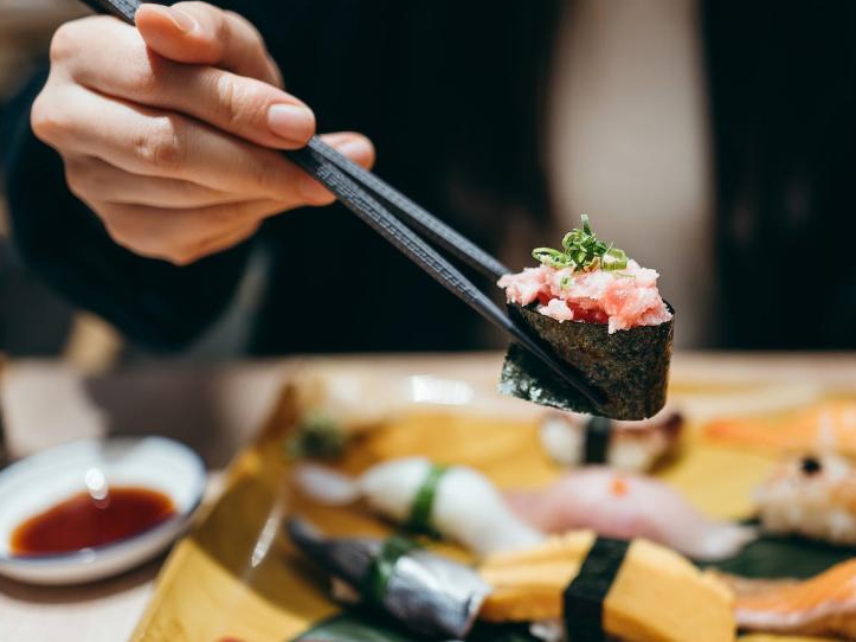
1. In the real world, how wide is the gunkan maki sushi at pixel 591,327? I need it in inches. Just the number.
1.9
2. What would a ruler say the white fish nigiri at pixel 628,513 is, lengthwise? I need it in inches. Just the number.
3.2
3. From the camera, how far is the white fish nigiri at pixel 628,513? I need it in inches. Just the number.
12.9
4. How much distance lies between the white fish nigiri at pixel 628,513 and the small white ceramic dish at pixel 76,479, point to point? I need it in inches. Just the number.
7.1
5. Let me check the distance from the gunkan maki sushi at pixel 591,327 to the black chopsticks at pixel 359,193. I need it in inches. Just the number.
2.8
